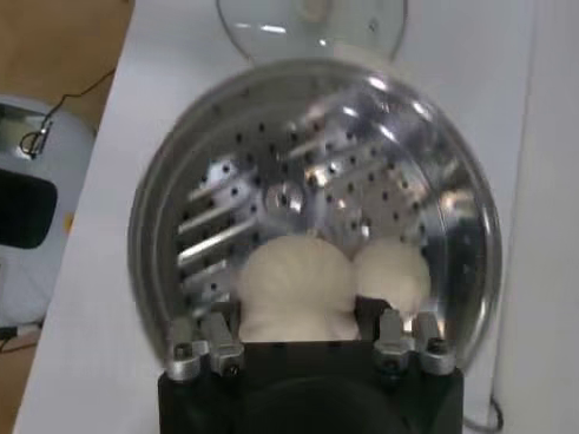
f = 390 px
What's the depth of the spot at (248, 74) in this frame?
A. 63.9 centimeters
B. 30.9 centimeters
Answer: B
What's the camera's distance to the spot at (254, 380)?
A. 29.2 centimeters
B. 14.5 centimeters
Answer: B
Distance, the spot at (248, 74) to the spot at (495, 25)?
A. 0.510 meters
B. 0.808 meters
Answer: A
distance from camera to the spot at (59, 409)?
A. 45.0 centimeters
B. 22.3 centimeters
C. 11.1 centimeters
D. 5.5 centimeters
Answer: A
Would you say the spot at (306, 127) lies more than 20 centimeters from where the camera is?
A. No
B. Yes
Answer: B
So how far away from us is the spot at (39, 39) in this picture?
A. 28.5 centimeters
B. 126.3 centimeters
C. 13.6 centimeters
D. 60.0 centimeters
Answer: B
